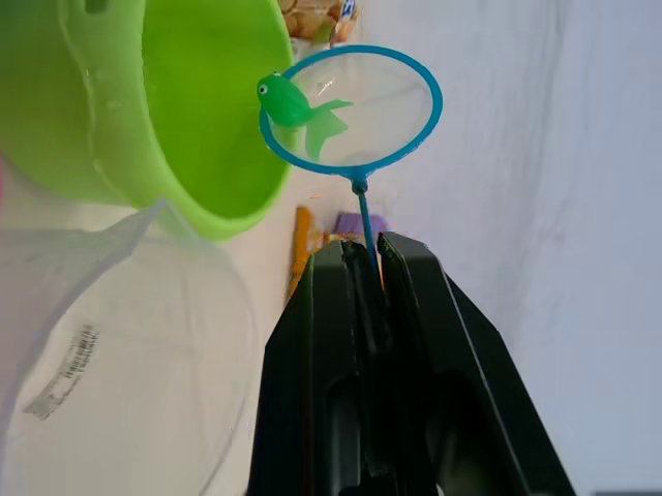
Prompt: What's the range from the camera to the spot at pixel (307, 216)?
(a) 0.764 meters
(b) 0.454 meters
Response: b

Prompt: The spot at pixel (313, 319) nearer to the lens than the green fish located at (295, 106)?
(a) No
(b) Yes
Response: b

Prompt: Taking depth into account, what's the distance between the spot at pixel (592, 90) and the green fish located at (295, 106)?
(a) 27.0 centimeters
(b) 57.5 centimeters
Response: b

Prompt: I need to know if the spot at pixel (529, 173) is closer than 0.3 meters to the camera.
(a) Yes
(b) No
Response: b

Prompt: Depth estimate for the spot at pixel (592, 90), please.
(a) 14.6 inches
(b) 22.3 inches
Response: b

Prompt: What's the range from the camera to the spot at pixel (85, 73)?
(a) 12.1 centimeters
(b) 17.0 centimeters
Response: a

